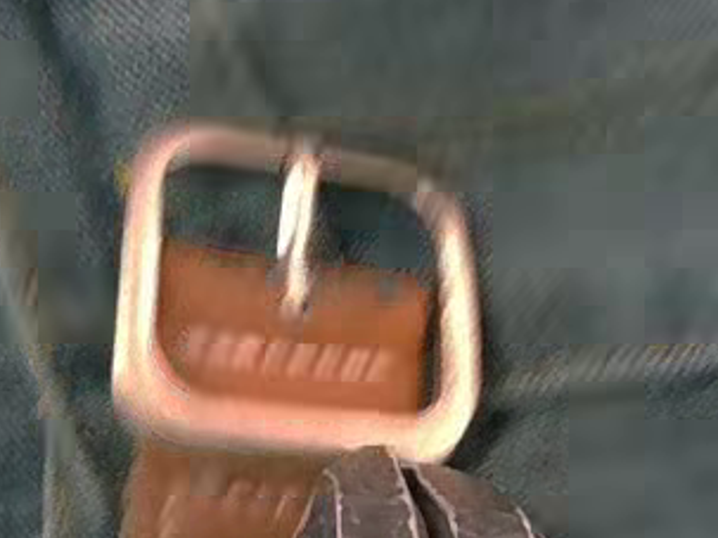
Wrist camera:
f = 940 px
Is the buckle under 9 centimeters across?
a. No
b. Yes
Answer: b
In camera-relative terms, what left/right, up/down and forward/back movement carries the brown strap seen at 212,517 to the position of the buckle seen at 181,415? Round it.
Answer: 0 centimeters to the left, 1 centimeter up, 0 centimeters forward
